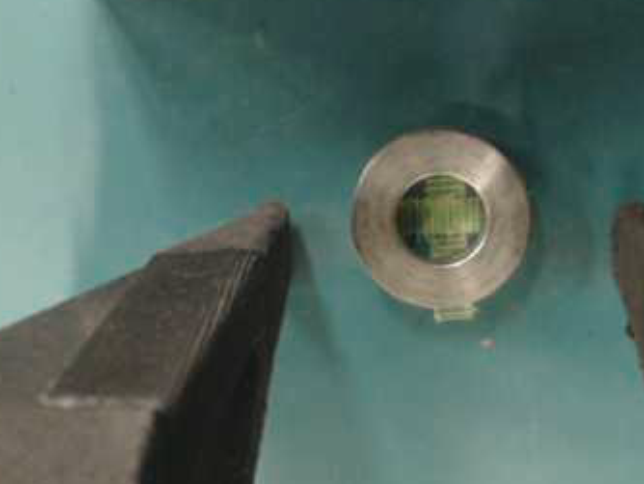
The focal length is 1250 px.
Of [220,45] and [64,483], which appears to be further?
[220,45]

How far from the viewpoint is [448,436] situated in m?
0.175

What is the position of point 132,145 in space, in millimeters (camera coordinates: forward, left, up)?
(169, 25, 13)

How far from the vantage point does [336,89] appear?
166 mm

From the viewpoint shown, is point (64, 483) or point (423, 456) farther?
point (423, 456)

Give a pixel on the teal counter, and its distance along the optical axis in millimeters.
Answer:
(16, 149), 169 millimeters

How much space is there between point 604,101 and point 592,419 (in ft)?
0.145

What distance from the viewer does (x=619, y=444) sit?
0.174 metres

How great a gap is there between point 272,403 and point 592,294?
0.153 feet

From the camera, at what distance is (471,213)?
0.168 metres

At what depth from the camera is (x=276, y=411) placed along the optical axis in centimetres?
17.5

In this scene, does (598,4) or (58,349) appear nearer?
(58,349)

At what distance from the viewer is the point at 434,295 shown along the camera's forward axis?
16.7cm

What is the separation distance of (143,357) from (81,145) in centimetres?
7.3

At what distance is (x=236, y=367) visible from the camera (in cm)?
12.1

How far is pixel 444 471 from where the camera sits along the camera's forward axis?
0.577 feet

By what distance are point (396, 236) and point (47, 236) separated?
4.7cm

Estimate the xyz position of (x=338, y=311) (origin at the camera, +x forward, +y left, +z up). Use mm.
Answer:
(172, -2, -9)
